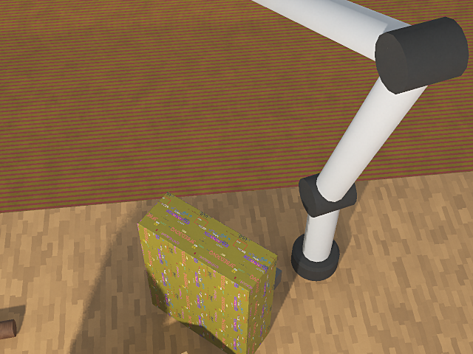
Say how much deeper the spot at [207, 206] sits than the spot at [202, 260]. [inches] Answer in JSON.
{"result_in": 12.1}
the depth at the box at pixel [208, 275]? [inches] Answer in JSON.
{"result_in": 31.4}
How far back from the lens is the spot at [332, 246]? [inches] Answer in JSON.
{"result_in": 39.7}
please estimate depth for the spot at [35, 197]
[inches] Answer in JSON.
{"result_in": 85.1}
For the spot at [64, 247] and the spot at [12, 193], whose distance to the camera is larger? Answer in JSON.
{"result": "spot at [12, 193]"}
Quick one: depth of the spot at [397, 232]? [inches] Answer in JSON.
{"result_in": 42.0}
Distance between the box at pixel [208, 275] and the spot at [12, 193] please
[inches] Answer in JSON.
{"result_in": 60.5}
